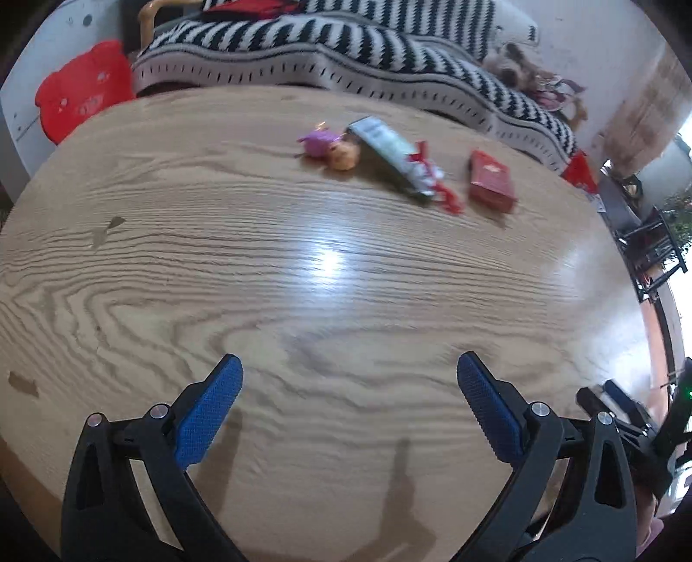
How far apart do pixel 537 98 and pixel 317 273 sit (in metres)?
1.192

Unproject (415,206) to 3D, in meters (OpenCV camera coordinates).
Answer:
(0.065, -0.070, 0.239)

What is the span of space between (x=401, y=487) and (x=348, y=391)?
0.075 meters

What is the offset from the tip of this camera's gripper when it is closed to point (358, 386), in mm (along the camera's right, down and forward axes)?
(7, 30, 25)

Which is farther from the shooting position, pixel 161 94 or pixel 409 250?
pixel 161 94

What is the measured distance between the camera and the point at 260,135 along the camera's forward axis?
24.7cm

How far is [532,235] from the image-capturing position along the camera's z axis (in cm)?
27.2

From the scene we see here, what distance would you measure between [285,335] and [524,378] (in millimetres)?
198

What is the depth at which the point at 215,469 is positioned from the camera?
0.112m

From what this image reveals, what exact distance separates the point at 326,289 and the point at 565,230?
0.391 meters

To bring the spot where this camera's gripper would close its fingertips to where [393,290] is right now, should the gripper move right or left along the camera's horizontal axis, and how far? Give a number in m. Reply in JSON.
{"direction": "right", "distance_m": 0.034}

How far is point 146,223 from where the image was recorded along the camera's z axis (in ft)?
0.566

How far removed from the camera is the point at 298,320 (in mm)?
167

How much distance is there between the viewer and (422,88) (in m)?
0.603

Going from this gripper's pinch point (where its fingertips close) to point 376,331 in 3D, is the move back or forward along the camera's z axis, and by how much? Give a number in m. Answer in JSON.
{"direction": "forward", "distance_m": 0.044}

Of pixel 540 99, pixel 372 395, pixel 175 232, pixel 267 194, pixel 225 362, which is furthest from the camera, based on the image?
pixel 540 99

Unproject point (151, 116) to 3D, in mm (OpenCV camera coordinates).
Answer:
(-274, -231, 242)

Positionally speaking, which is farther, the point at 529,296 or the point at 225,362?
the point at 529,296

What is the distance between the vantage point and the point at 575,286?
255 mm

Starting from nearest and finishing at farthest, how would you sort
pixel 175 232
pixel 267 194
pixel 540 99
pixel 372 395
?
pixel 372 395, pixel 175 232, pixel 267 194, pixel 540 99

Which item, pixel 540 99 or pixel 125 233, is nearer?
pixel 125 233

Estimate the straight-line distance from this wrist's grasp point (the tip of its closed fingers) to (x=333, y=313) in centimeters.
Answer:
4.7

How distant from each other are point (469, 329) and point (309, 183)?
183 mm

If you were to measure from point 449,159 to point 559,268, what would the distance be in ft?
0.665

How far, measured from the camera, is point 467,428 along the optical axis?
0.154 metres

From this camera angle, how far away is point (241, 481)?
0.370ft

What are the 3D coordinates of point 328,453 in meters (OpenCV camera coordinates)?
(-0.011, 0.101, 0.132)
